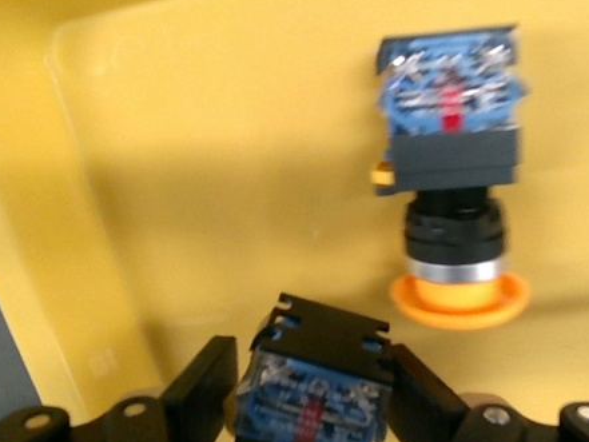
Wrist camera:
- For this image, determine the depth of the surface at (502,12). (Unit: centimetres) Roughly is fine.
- 14 centimetres
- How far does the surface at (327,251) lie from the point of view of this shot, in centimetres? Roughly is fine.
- 17 centimetres
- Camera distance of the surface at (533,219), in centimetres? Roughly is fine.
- 16 centimetres
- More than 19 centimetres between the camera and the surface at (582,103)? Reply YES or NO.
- NO
